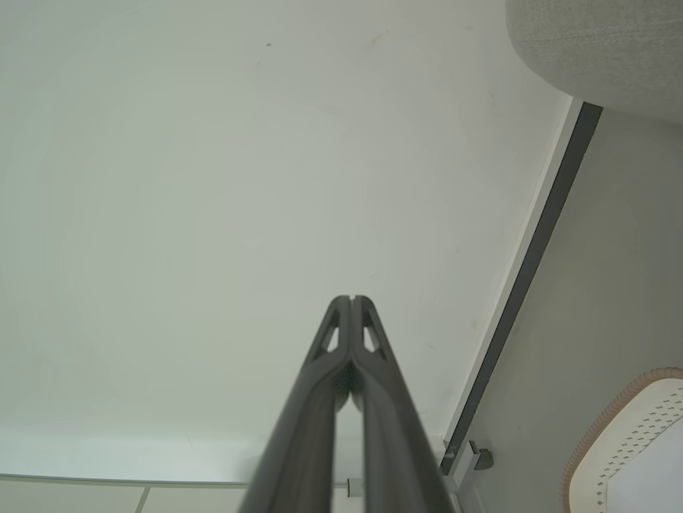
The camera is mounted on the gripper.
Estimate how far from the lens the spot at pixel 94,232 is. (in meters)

About 0.700 meters

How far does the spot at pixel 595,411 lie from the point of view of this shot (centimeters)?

About 56.9 centimeters

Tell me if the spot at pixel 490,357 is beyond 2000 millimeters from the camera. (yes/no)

No

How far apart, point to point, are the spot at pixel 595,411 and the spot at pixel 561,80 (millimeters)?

About 560 millimeters

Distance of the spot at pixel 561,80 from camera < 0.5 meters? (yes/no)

Yes

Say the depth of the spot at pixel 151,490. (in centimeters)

About 86.2 centimeters

